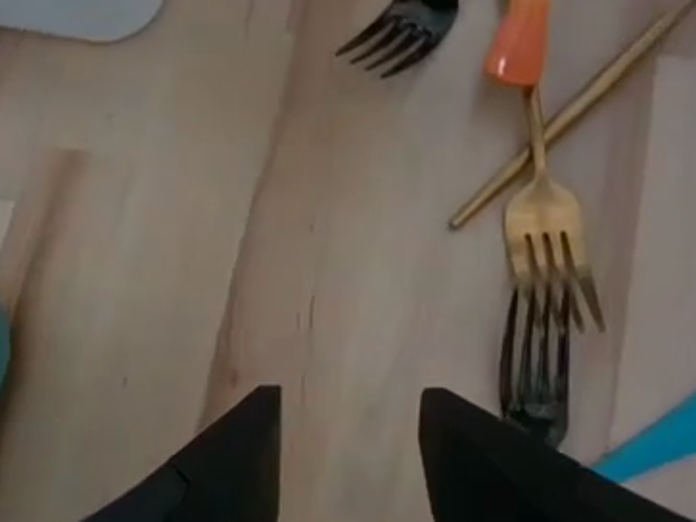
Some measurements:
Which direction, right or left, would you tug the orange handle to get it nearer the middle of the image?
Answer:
Left
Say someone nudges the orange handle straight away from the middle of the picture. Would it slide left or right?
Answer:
Right
